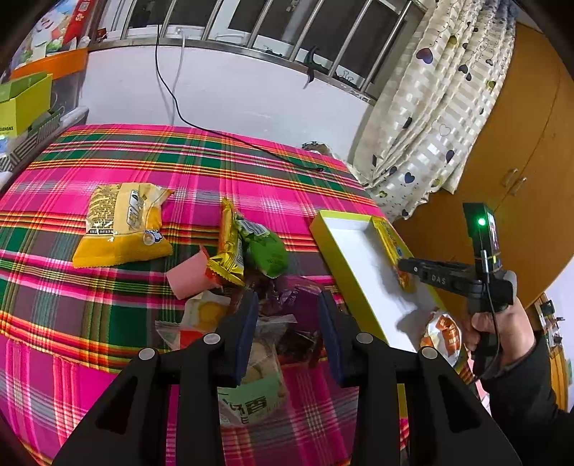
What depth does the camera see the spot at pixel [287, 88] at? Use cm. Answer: Close to 58.0cm.
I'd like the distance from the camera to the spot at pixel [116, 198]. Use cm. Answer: It's roughly 15.8cm from the lens.
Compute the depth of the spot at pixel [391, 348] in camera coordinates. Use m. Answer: It's 0.073m away.
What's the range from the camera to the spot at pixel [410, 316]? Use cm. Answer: Approximately 26.3cm.
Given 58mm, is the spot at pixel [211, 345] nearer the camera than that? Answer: No.
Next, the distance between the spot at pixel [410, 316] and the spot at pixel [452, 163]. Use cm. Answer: My estimate is 84.7cm.
